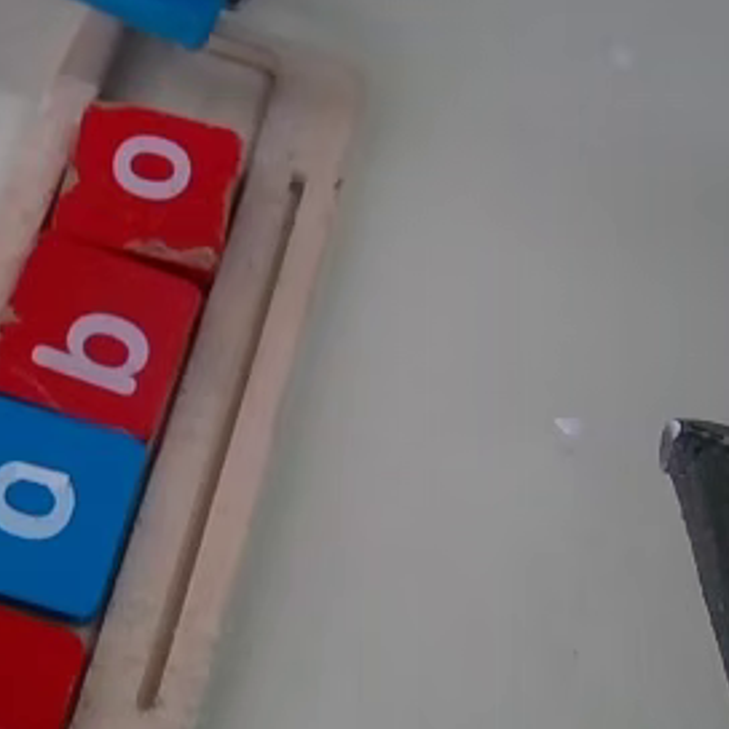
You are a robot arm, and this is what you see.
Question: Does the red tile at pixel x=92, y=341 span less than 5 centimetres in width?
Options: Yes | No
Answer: Yes

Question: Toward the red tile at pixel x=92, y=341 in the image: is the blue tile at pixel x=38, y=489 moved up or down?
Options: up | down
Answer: up

